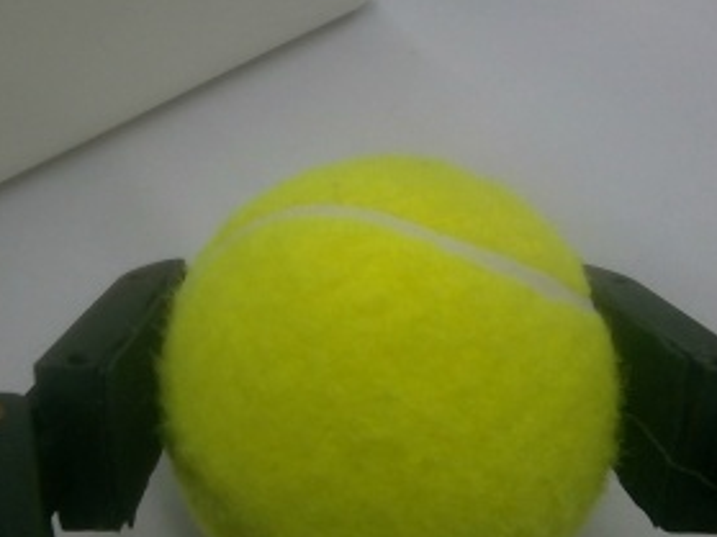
**Question:** distance between the spot at (x=278, y=91) and the ball at pixel (x=394, y=360)?
**Answer:** Around 14.9 centimetres.

**Question:** Determine whether the ball at pixel (x=394, y=360) is located at a distance greater than 4 centimetres from the camera. True or false?
**Answer:** true

**Question:** Tell me the distance between the camera and the spot at (x=384, y=75).
**Answer:** 19.3 centimetres from the camera.

**Question:** What distance is the spot at (x=255, y=101) from the camera at?
**Answer:** I'd say 18.3 centimetres.

**Question:** Is the spot at (x=278, y=91) farther from the camera than the spot at (x=666, y=330), or is it the other way around?
**Answer:** The more distant is the spot at (x=278, y=91).

**Question:** I'd like the distance from the camera to the spot at (x=664, y=181).
**Answer:** The spot at (x=664, y=181) sits about 16.7 centimetres away.

**Question:** Distance between the spot at (x=664, y=181) and the spot at (x=255, y=101) please
**Answer:** That's roughly 12.7 centimetres.

